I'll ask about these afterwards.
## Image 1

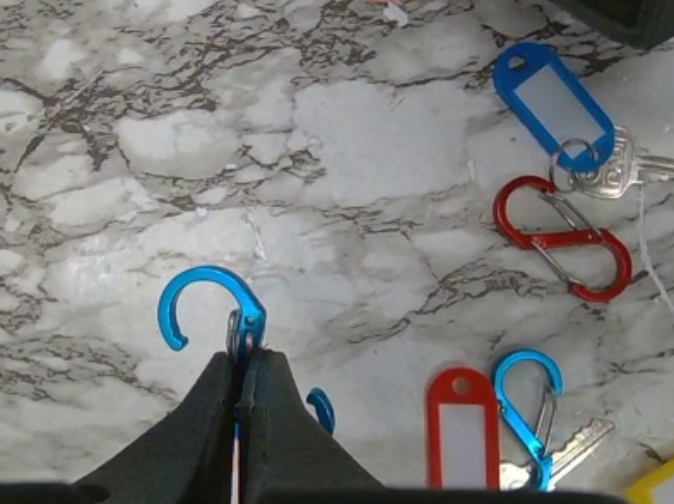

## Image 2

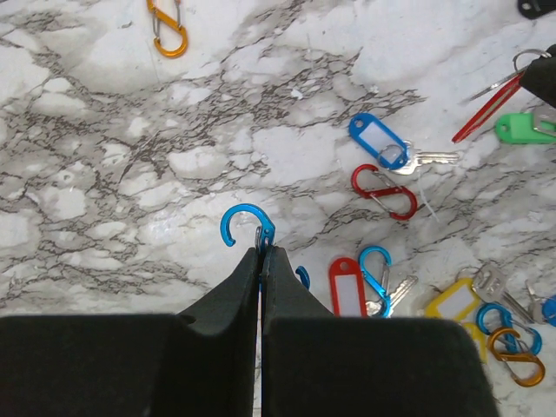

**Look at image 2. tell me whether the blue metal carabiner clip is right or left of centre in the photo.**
right

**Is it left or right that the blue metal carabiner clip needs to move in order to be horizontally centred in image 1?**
left

